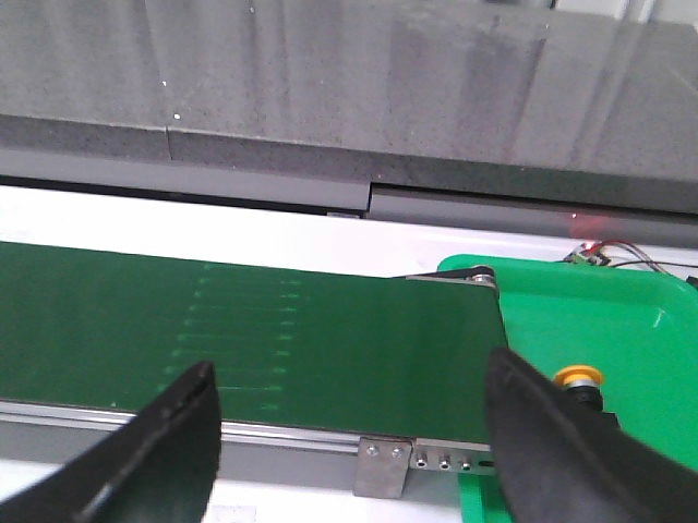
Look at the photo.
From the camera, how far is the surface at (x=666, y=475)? 68 millimetres.
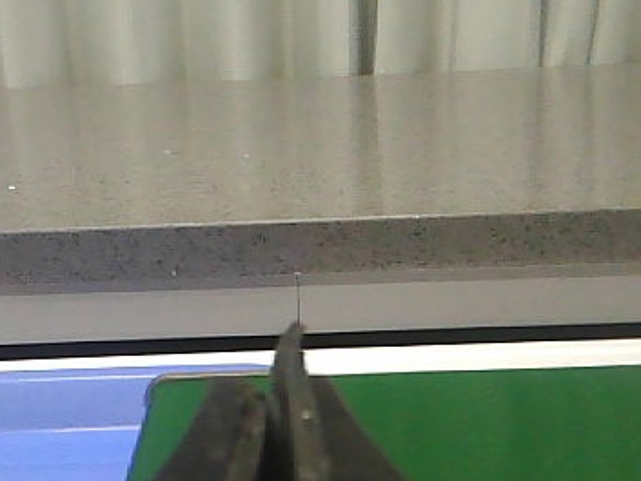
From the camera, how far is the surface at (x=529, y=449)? 385 millimetres.
